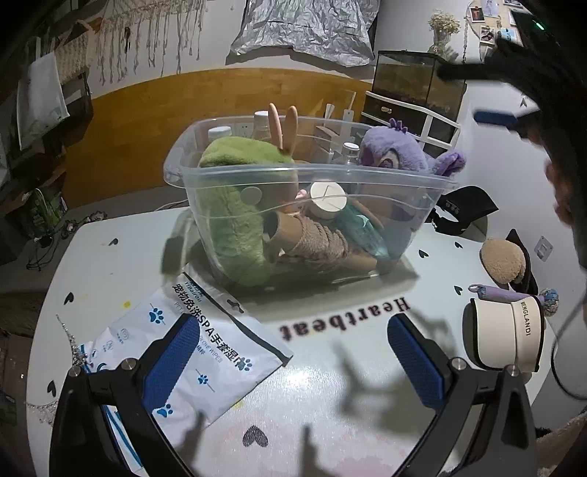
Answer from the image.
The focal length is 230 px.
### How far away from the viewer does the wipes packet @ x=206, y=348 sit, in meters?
The wipes packet @ x=206, y=348 sits about 0.242 meters away.

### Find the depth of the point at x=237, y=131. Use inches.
The point at x=237, y=131 sits about 13.6 inches away.

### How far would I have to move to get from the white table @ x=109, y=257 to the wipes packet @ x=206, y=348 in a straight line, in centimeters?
About 30.1 centimeters, straight-line.

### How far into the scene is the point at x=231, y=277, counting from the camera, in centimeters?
28.9 centimeters from the camera.

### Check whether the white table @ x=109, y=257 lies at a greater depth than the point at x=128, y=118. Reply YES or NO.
NO.

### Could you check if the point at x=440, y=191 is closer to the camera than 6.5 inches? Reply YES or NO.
NO.

